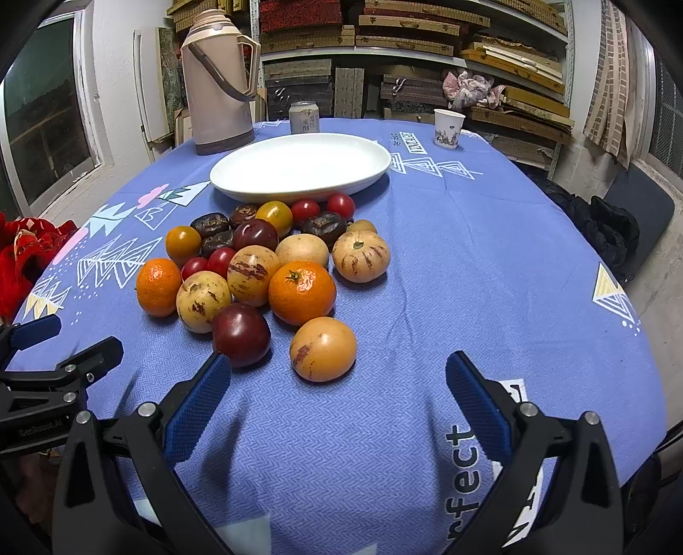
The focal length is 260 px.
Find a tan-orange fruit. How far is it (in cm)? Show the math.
Location: (323, 349)
Edge pixels: (289, 349), (357, 349)
Size in the image = 357 - 289 = 68 px
Real size ≈ 3.9 cm
Depth = focal length × real size / size in the image = 260 × 3.9 / 68 = 14.9 cm
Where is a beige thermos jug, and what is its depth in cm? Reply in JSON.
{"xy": [217, 80], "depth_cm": 39.3}
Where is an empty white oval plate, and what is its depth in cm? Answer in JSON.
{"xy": [324, 187], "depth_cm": 25.6}
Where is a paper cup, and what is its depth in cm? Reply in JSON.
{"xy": [447, 128], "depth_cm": 46.6}
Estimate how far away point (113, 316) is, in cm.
18.3
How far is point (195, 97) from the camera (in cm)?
42.1
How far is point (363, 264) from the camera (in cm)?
18.9
